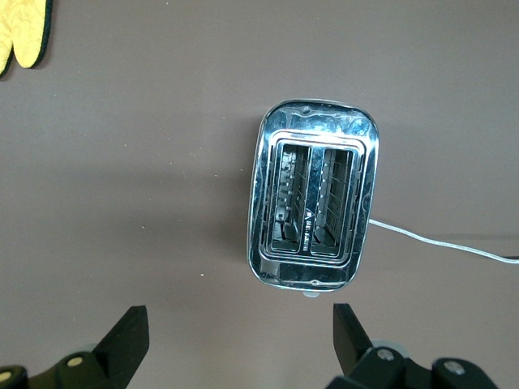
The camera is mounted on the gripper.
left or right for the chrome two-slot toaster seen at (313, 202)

Right.

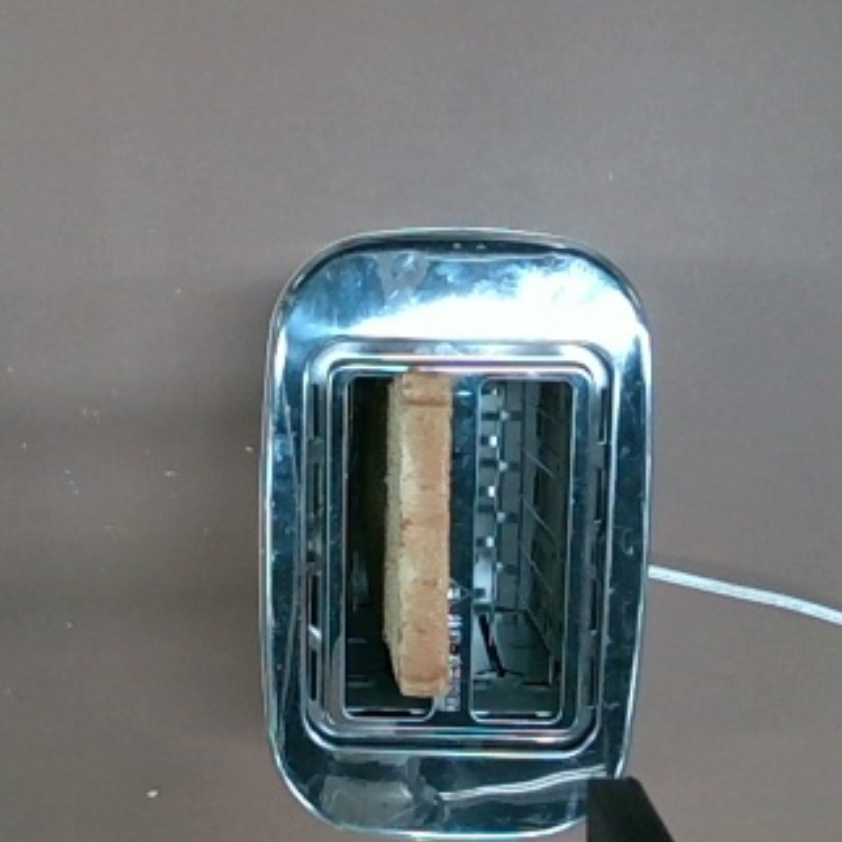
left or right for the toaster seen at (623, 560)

Right.

